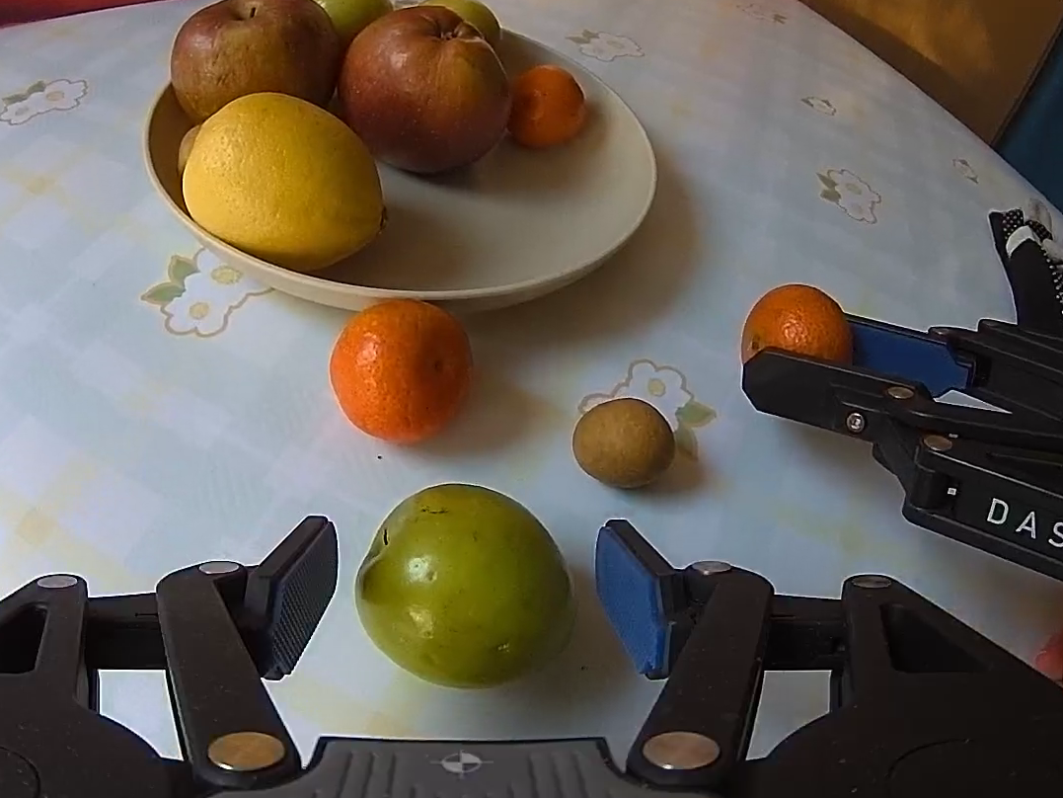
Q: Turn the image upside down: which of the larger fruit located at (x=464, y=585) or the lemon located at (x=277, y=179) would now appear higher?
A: the larger fruit
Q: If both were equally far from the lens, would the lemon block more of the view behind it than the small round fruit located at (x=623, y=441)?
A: yes
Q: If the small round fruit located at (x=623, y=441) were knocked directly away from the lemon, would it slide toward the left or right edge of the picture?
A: right
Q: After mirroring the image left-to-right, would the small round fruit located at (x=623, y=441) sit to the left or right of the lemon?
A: left
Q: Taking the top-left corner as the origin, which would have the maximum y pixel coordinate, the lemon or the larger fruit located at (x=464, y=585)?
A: the larger fruit
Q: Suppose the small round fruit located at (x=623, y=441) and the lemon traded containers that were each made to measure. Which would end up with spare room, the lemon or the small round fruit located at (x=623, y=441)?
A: the small round fruit
